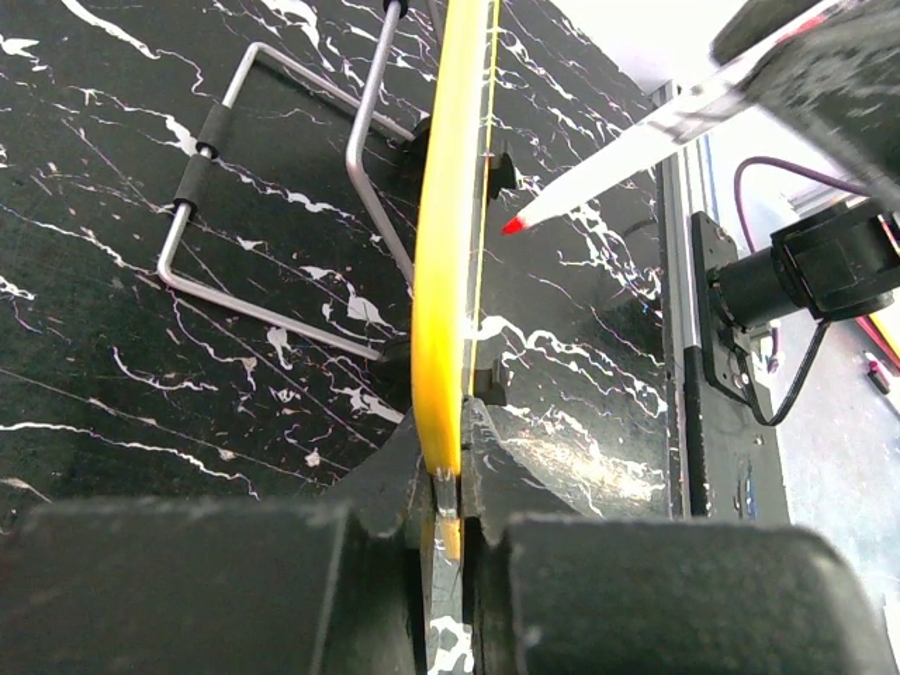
* **the red-ended white plastic marker at [708, 104] lateral side:** Right.
